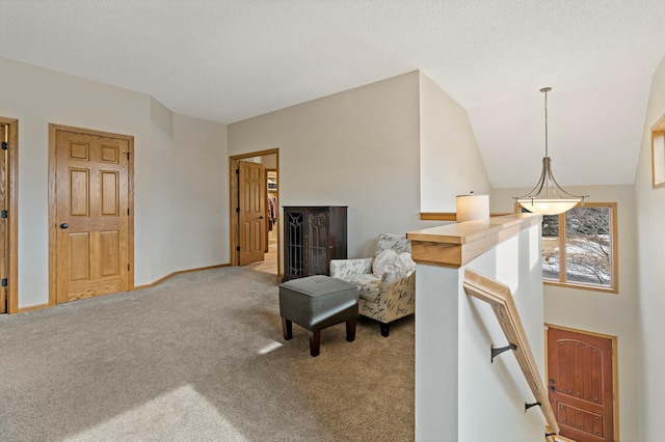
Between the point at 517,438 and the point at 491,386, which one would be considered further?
the point at 517,438

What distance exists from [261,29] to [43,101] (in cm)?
276

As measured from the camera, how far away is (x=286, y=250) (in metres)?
4.37

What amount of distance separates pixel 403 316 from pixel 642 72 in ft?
12.8

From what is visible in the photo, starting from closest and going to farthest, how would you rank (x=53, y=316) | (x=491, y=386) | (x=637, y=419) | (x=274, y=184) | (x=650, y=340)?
1. (x=491, y=386)
2. (x=53, y=316)
3. (x=650, y=340)
4. (x=637, y=419)
5. (x=274, y=184)

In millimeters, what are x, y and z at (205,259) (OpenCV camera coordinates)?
(-2260, 692, 5648)

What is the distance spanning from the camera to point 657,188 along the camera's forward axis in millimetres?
3520

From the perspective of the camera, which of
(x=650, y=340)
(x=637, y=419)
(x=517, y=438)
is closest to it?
(x=517, y=438)

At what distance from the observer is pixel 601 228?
5.41m

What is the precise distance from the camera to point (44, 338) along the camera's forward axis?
2.70m

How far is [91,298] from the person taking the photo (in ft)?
12.8

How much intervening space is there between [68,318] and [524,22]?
5046 millimetres

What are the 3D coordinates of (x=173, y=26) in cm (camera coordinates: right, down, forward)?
(-138, -169, 276)

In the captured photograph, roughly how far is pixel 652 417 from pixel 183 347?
5.34 m

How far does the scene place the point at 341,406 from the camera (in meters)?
1.79

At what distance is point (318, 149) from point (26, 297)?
12.5ft

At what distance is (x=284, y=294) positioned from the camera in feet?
8.57

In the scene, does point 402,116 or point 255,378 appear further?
point 402,116

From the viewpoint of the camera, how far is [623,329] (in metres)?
5.02

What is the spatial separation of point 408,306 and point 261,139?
3.75 metres

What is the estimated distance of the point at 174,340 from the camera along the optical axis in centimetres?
265

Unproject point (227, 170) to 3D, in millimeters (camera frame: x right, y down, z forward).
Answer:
(-1984, -948, 5984)

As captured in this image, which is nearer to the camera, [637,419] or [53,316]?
[53,316]
